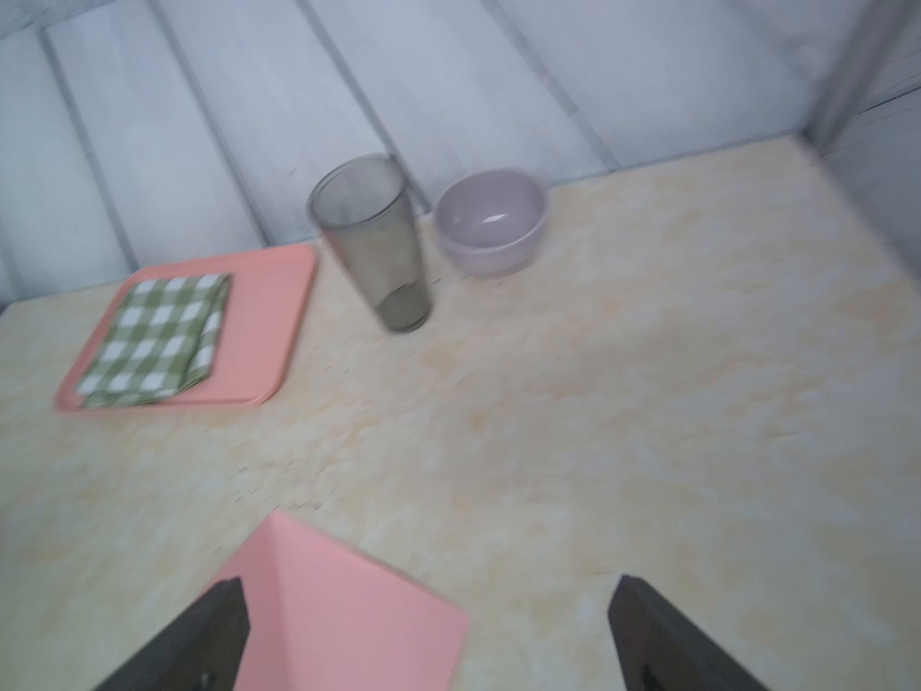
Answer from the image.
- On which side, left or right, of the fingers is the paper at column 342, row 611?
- left
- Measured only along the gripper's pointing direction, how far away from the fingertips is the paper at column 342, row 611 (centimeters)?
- approximately 11.6 centimeters
